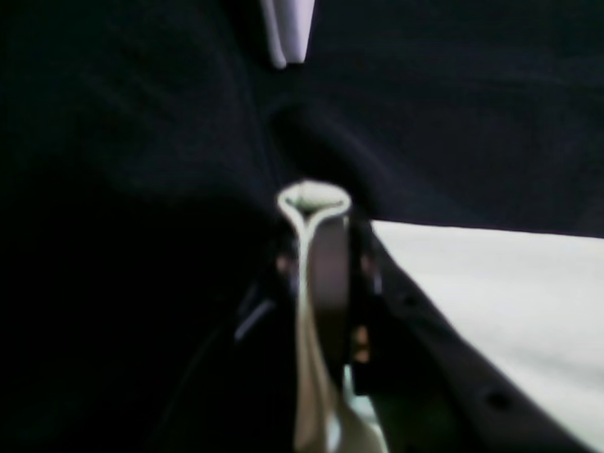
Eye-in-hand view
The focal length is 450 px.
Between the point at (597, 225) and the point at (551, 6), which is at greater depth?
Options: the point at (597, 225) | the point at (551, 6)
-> the point at (551, 6)
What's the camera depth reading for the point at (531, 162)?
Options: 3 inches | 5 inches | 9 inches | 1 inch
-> 9 inches
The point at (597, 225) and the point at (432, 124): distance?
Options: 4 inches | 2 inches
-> 4 inches
